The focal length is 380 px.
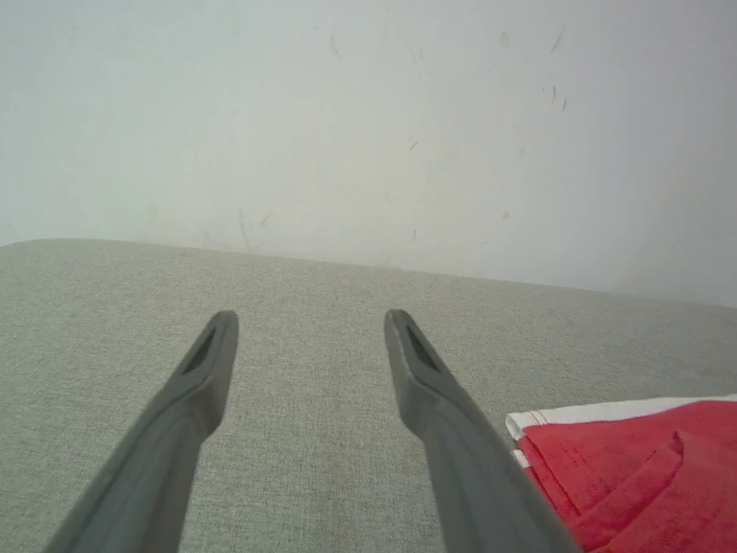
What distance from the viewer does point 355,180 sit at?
54.8cm

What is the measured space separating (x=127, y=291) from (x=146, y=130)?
0.978ft

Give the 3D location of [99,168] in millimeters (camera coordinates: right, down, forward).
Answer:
(-404, -163, 523)

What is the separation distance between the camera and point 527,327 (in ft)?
1.19

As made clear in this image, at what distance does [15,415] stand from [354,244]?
0.46m

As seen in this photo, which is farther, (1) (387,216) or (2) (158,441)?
(1) (387,216)

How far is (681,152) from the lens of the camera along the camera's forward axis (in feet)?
1.78

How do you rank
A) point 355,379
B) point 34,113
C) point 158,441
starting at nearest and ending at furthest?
1. point 158,441
2. point 355,379
3. point 34,113

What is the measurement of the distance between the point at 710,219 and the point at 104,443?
2.581 ft

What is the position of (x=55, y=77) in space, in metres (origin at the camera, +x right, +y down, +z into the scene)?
(-0.427, -0.274, 0.457)

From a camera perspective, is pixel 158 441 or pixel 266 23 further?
pixel 266 23

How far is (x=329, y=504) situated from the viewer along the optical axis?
188mm

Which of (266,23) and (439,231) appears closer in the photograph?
(266,23)

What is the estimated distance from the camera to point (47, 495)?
0.17 metres

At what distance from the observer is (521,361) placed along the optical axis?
31.1 cm

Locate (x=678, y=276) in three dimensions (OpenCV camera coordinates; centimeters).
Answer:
(49.4, -0.1, 64.7)

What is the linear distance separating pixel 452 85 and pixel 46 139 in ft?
1.91

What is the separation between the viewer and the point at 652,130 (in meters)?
0.53

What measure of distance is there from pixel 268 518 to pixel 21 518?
117 mm

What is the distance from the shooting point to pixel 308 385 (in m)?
0.25

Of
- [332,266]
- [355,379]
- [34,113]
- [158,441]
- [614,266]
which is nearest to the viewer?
[158,441]

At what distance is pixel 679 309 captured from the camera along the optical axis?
47.3cm

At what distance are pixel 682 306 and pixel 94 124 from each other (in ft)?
2.64
